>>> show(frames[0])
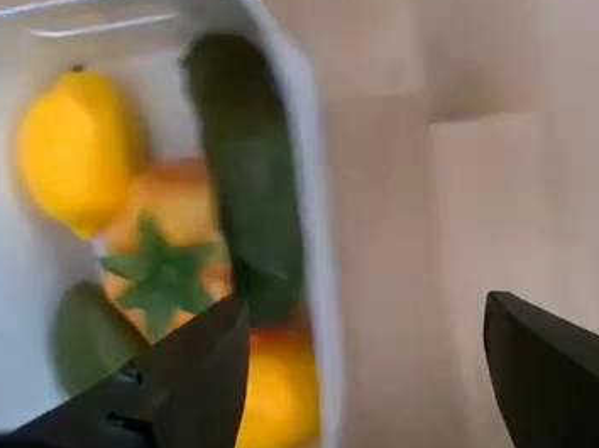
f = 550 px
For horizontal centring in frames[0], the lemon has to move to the right.
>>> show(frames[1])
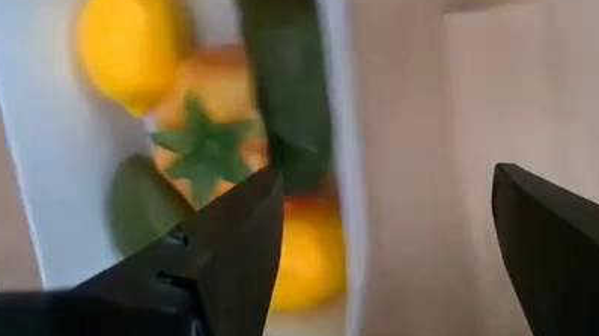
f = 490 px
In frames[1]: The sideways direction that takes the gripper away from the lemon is right.
